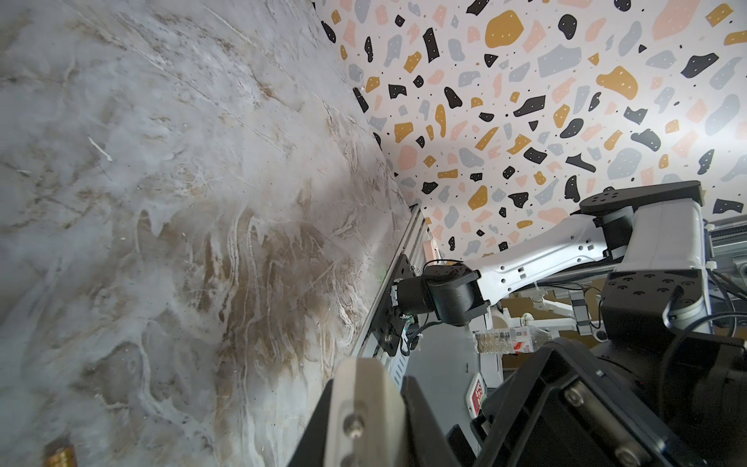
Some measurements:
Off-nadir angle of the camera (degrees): 60
